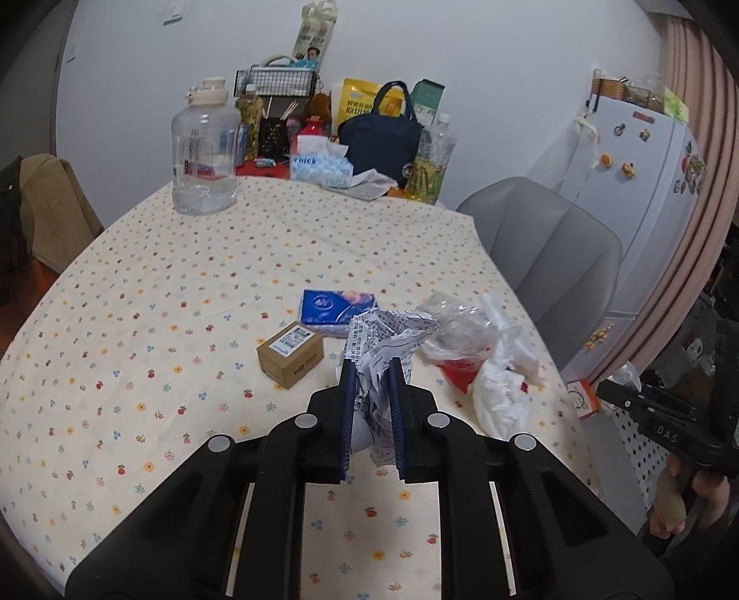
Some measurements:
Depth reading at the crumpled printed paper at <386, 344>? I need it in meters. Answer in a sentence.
The distance between the camera and the crumpled printed paper at <386, 344> comes out to 0.128 metres.

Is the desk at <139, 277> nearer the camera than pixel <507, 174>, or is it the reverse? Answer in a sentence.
For the desk at <139, 277> versus pixel <507, 174>, closer to the camera is the desk at <139, 277>.

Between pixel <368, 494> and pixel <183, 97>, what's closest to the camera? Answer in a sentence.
Between pixel <368, 494> and pixel <183, 97>, the lens is nearest to pixel <368, 494>.

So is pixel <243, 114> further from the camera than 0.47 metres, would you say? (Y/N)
Y

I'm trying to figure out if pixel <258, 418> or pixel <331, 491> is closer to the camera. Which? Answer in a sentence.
Measured from the camera, the closer of pixel <258, 418> and pixel <331, 491> is pixel <331, 491>.

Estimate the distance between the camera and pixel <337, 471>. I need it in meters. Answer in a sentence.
The range from the camera to pixel <337, 471> is 0.062 metres.

